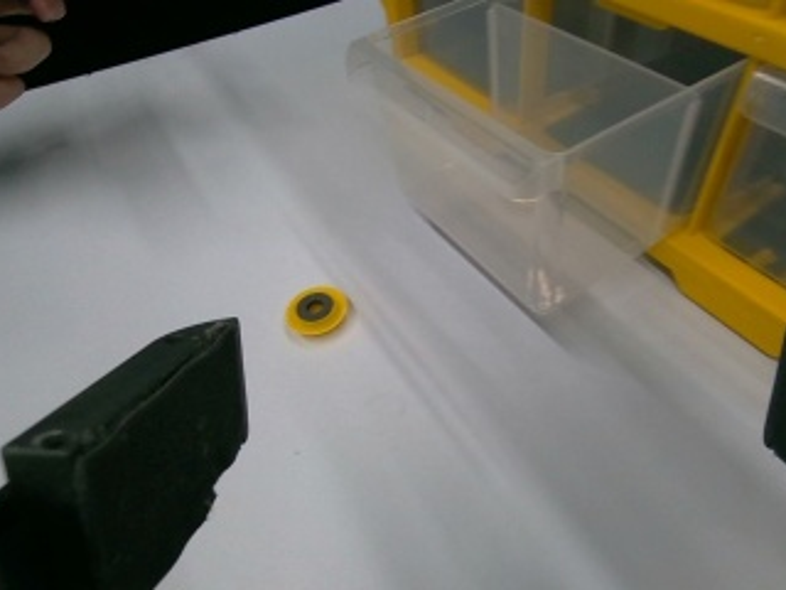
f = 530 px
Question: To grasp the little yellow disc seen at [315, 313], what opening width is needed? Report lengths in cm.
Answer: 2.9 centimetres

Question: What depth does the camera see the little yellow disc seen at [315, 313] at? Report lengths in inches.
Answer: 9.9 inches

